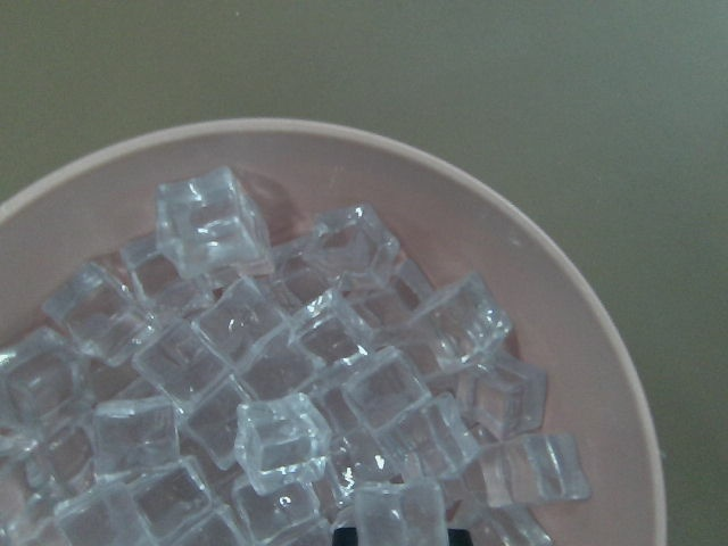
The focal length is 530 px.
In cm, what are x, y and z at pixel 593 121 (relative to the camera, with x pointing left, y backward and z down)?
(-11.1, -25.6, -7.5)

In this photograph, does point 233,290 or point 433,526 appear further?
point 233,290

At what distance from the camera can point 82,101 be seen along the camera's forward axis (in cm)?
22.4

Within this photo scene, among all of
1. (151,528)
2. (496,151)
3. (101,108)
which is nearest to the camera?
(151,528)

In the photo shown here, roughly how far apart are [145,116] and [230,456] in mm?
149

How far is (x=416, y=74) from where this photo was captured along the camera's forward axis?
0.25m

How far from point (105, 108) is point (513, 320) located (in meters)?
0.19

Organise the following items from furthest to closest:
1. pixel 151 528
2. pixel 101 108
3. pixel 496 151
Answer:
pixel 496 151 → pixel 101 108 → pixel 151 528

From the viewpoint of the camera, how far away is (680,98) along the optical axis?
0.868 feet

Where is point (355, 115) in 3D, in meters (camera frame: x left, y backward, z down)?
(0.004, -0.240, -0.073)

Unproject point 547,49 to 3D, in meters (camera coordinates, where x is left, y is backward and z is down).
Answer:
(-0.089, -0.257, -0.110)

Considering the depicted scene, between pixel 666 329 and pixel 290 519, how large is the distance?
19.1cm

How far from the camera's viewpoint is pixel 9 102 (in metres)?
0.22

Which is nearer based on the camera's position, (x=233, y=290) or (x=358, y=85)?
(x=233, y=290)

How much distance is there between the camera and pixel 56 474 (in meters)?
0.15

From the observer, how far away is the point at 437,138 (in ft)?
0.80

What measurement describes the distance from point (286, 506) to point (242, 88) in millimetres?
172

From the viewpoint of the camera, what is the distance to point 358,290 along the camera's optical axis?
175 millimetres

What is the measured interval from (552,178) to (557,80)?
49 millimetres

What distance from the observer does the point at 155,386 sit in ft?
0.52

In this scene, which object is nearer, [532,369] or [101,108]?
[532,369]

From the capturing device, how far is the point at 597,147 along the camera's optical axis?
255mm

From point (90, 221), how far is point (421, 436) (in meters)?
0.12
